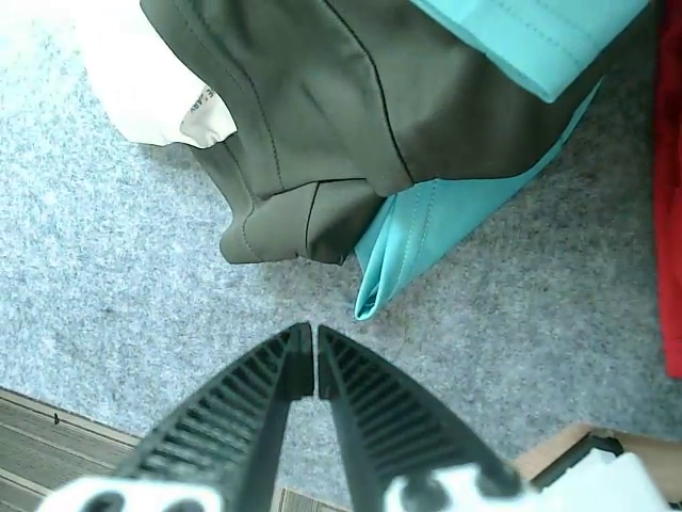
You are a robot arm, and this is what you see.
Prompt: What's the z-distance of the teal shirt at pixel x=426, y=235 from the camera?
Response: 8 in.

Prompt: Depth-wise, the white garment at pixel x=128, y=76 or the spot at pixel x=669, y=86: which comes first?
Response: The spot at pixel x=669, y=86.

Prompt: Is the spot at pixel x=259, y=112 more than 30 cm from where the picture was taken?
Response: No.

